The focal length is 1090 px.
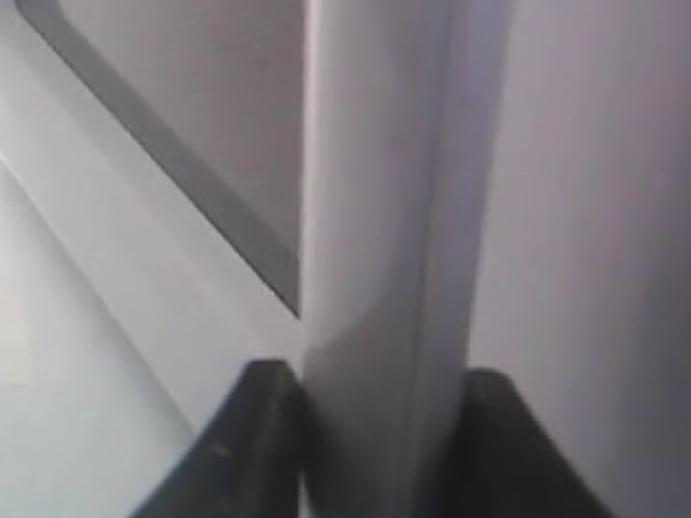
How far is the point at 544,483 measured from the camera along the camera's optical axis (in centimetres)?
9.3

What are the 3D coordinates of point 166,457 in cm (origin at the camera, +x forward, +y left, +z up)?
(30.0, 4.8, -5.3)

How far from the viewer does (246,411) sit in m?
0.10

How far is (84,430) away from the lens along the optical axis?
1.001 feet

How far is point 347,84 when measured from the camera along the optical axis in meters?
0.10

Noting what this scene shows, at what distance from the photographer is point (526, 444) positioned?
0.329ft

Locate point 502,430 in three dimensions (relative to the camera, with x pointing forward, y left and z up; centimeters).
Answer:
(10.3, -1.5, -1.6)

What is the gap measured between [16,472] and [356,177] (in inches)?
8.76

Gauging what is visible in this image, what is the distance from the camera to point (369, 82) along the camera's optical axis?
0.09 m

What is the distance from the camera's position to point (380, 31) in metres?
0.09

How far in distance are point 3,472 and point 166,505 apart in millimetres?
221

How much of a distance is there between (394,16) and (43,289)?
27.8cm

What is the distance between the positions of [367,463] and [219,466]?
0.02 m

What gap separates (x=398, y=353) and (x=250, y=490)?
0.84 inches

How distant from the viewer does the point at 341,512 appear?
0.12 metres

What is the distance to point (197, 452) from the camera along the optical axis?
97 millimetres

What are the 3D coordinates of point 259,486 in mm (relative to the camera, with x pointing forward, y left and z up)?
(92, 7, -19)
